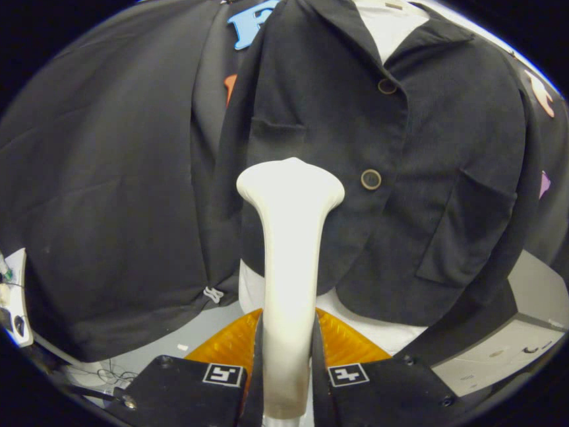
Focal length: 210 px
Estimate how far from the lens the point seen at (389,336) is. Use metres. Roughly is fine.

Approx. 0.24 m.

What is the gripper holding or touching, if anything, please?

A white, T-shaped handheld tool

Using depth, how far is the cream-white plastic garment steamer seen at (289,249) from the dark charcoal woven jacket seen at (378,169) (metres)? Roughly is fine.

Approx. 0.14 m.

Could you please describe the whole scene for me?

A gripper with orange fingers and black-and-white markers holds a white, T-shaped handheld tool upright in front of a dark buttoned jacket. The jacket hangs against a dark cloth backdrop with a few colourful shapes on it, including a blue letter F. A pale box-like object sits at the lower right, and some cables lie on the floor at the lower left.

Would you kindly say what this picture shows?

A wide-angle view shows a gripper holding a white tool with a flared head in front of a dark jacket with round buttons.

